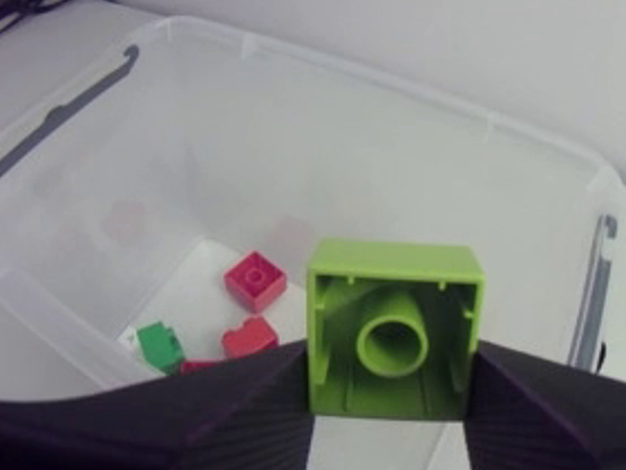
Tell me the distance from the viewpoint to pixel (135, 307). 14.2 inches
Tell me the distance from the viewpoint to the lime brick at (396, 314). 3.4 inches
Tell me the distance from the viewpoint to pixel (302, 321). 14.1 inches
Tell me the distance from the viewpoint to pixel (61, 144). 10.1 inches
